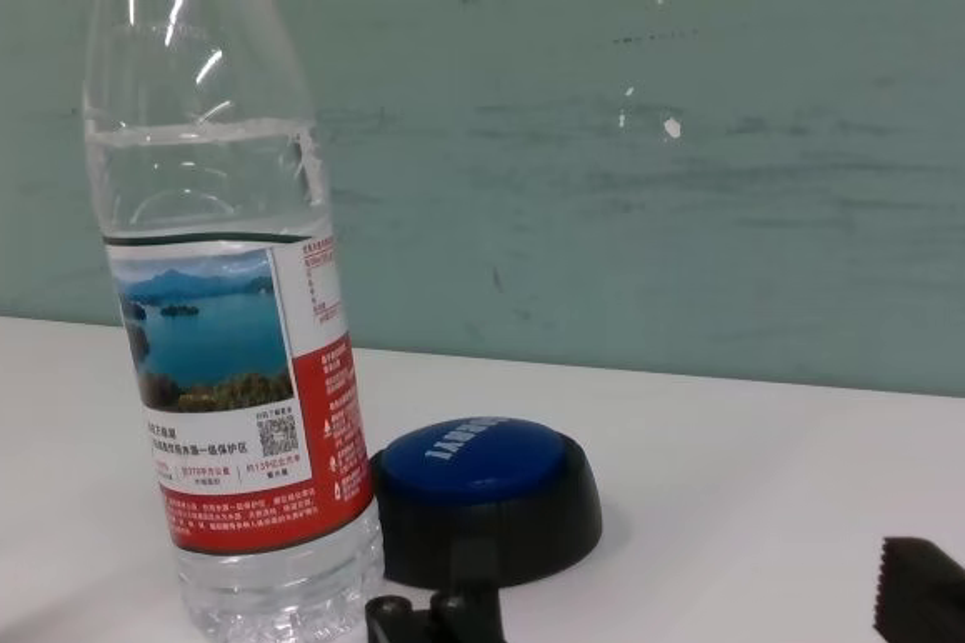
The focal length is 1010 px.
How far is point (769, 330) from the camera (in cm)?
50.0
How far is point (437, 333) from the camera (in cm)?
61.9
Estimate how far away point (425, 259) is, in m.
0.603
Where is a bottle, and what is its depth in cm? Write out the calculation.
Pixel: (204, 162)
Opposite edges: (127, 336), (340, 302)
Size in pixels = √((340 − 127)² + (336 − 302)²) = 216 px
Real size ≈ 5.9 cm
Depth = focal length × real size ÷ size in pixels = 1010 × 5.9 ÷ 216 = 27.6 cm
